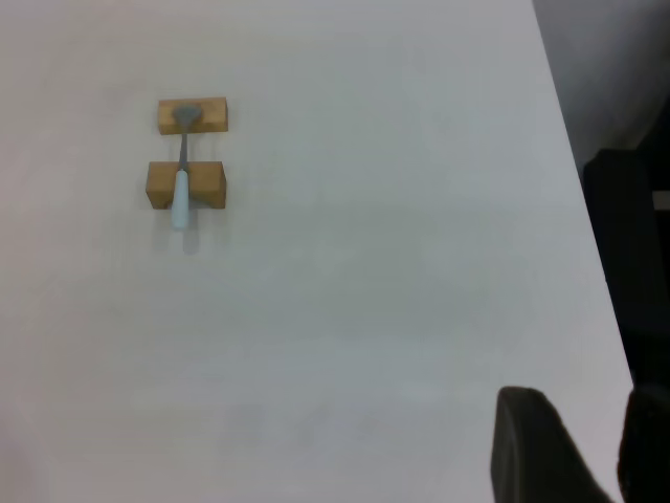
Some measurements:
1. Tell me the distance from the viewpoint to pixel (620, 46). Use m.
Roughly 0.888 m from the viewpoint.
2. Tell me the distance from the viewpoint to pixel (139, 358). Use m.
Roughly 0.478 m from the viewpoint.
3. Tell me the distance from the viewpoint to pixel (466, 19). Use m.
Roughly 0.657 m from the viewpoint.
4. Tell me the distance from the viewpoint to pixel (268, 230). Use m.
Roughly 0.533 m from the viewpoint.
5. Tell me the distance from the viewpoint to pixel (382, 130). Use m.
Roughly 0.586 m from the viewpoint.
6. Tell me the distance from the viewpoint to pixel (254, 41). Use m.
Roughly 0.640 m from the viewpoint.
